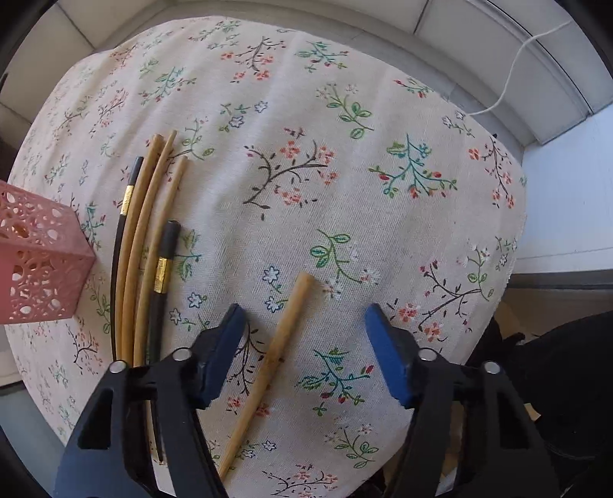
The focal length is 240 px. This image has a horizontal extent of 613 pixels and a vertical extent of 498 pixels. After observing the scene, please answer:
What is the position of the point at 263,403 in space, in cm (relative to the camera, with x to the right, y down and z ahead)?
(-2.5, 8.7, 11.3)

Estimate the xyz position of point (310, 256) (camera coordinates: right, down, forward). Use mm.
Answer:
(2, 3, 122)

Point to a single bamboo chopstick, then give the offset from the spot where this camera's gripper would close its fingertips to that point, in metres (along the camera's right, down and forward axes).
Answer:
(273, 353), offset (-0.017, 0.019, -0.015)

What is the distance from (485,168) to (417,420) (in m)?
0.163

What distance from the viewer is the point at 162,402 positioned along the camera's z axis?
0.049 m

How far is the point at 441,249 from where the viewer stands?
0.121 meters

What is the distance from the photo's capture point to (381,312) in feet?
0.355

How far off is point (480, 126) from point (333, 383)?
211mm

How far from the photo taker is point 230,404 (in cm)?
11.4

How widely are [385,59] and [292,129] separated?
557mm

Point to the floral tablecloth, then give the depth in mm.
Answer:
(345, 192), 125 mm

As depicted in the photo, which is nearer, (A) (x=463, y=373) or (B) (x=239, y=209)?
(A) (x=463, y=373)

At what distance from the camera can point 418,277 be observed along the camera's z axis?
12.0cm

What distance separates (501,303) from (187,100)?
268 mm

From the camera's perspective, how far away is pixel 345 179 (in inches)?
4.96

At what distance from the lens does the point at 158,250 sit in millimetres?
117

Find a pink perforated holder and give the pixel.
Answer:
[35, 264]

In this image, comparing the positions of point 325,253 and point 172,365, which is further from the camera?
point 325,253

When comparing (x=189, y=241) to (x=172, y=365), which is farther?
(x=189, y=241)

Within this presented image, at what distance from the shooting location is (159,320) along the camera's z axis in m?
0.116
